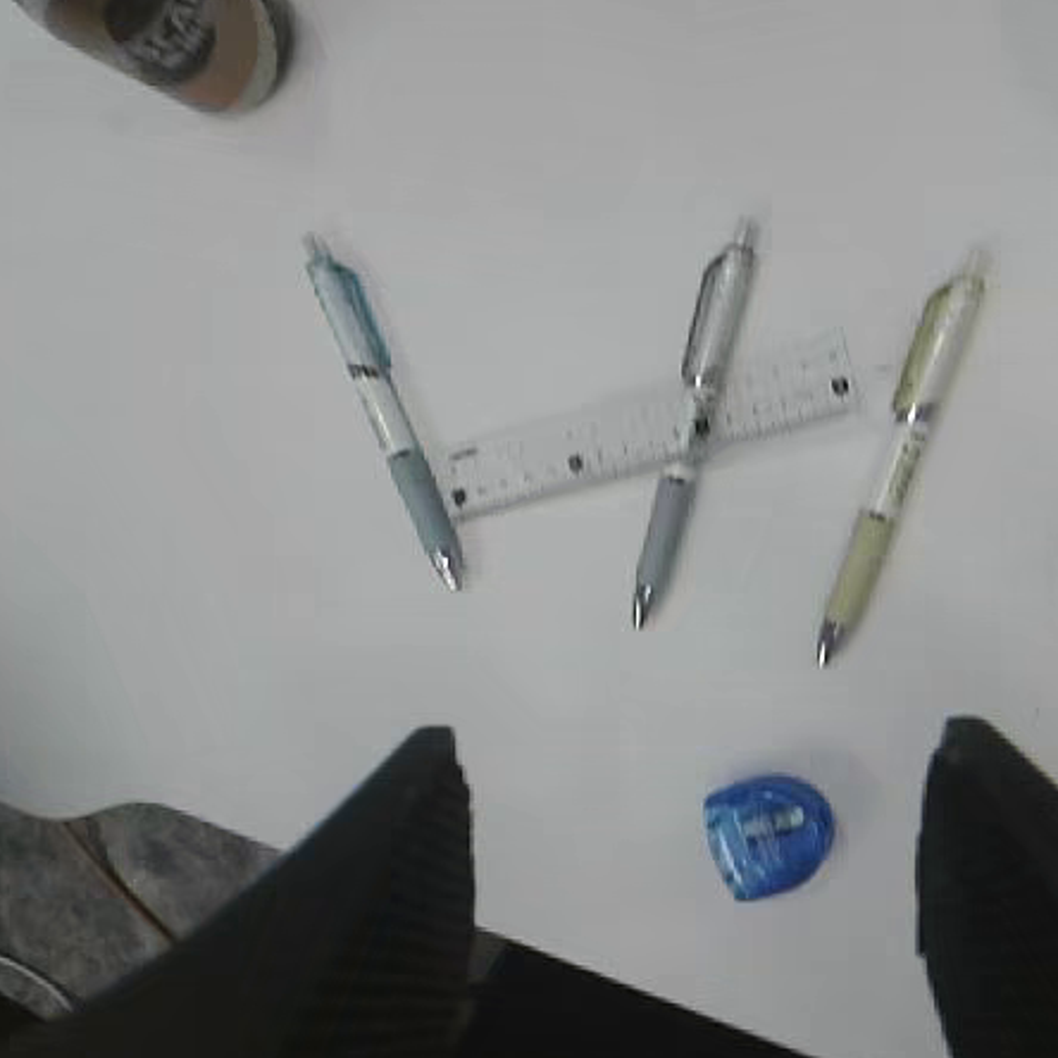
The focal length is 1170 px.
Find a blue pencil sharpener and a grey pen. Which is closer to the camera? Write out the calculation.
Blue pencil sharpener: pixel (768, 823), depth ~ 38.0 cm
Grey pen: pixel (339, 287), depth ~ 43.9 cm
Comparison: 38.0 < 43.9
Closer: blue pencil sharpener
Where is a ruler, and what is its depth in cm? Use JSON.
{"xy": [799, 387], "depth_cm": 39.7}
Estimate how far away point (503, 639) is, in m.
0.426
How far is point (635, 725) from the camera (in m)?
0.411
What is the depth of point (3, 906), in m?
1.399
